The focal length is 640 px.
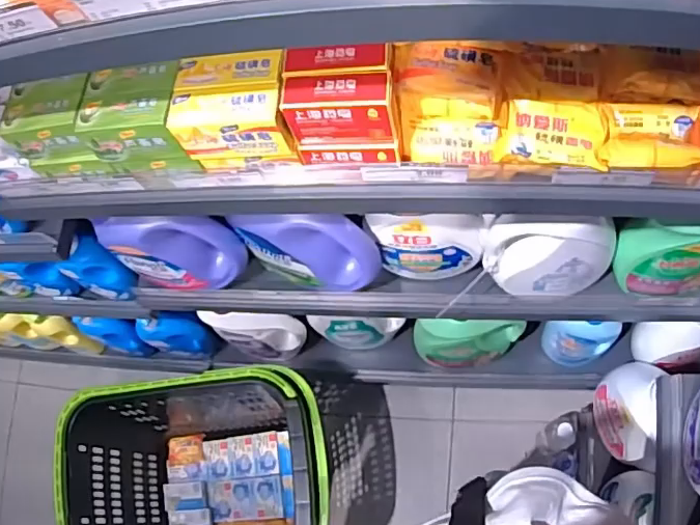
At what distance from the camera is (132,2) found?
382mm

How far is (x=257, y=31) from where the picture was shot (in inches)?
19.86

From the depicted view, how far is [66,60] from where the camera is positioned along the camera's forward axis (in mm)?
571

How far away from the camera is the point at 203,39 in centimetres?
53.2

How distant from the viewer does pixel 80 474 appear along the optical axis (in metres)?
1.12

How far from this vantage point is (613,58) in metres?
0.54

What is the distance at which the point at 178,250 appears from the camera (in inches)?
36.00

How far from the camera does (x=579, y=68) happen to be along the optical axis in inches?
21.75

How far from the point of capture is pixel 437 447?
1393mm

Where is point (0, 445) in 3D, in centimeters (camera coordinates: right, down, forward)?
(-96.4, 50.8, 153.0)
